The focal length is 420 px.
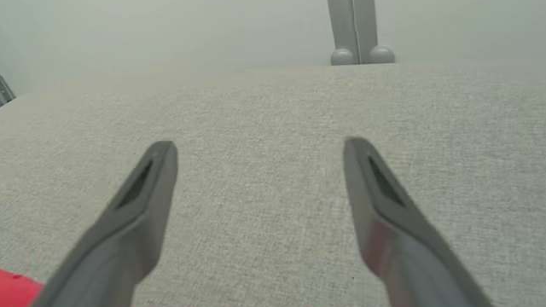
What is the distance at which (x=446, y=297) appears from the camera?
0.224 ft

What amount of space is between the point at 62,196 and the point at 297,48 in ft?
1.684

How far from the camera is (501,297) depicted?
0.193 metres

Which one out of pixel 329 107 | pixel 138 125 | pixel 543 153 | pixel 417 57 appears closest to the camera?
pixel 543 153

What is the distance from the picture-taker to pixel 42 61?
3.353 feet

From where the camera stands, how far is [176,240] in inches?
10.29

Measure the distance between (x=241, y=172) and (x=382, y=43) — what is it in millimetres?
477

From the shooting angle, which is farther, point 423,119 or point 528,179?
point 423,119

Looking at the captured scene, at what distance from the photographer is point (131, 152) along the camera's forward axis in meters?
0.353

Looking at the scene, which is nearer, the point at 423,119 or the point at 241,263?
the point at 241,263

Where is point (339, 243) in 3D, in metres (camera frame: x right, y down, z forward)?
(0.035, 0.048, 0.234)

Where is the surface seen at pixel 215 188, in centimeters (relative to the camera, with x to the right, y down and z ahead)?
(-4.0, 2.4, 29.2)

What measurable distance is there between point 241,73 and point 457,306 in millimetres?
399

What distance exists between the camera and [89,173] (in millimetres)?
343

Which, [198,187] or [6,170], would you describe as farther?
[6,170]

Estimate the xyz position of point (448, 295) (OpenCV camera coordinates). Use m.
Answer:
(0.027, 0.022, 0.068)

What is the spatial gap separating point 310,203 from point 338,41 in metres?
0.506

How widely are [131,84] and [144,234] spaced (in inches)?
16.90

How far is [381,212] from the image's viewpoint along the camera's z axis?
8.4 cm

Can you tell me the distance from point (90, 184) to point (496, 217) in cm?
27.9

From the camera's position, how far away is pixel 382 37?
0.678 m

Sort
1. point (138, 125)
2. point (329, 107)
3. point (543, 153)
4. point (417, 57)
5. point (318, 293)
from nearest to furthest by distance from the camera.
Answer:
point (318, 293)
point (543, 153)
point (329, 107)
point (138, 125)
point (417, 57)

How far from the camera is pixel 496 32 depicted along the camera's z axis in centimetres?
60.6
